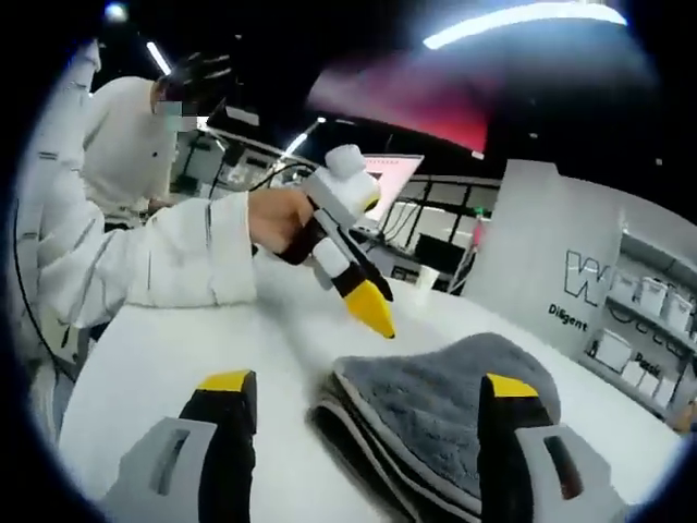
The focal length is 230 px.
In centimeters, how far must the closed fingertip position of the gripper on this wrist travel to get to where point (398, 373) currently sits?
7.4

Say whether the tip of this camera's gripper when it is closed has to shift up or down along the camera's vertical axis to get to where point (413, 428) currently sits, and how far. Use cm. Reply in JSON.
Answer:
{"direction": "down", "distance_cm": 5.0}

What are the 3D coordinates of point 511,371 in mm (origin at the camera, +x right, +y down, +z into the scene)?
(193, 128, 233)

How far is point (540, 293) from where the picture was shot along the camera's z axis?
6.608 feet

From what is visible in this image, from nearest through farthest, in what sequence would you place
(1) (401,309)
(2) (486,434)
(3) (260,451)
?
(2) (486,434), (3) (260,451), (1) (401,309)

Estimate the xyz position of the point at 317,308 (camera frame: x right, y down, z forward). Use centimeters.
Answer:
(-6.3, 5.3, 32.3)

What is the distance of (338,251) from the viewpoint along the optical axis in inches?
7.97

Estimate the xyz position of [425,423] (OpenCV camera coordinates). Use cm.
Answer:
(4.4, 10.4, 13.0)

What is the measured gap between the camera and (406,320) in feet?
1.367

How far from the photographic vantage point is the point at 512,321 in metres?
2.222

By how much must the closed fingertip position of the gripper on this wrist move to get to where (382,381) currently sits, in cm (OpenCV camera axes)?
(0.6, 3.5, 4.7)

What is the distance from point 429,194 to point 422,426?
491.1cm

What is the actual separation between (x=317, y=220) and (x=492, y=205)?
12.993 ft

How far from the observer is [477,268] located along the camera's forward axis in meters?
2.657

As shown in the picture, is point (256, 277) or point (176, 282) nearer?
point (176, 282)

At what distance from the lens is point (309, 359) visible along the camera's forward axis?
0.671 ft

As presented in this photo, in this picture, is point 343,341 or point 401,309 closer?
point 343,341

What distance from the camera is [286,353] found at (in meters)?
0.197

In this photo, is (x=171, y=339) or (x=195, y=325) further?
(x=195, y=325)

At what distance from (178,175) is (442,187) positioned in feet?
19.695

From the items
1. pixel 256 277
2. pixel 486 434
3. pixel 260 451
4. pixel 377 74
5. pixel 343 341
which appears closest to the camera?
pixel 486 434

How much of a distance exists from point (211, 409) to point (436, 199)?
15.716 ft

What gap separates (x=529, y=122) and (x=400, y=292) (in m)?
2.504

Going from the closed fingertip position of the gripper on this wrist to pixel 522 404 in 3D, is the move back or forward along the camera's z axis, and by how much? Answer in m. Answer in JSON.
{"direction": "back", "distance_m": 0.064}

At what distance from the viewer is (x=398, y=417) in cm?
13.7

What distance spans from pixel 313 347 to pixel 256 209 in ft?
0.526

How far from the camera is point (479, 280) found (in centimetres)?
261.6
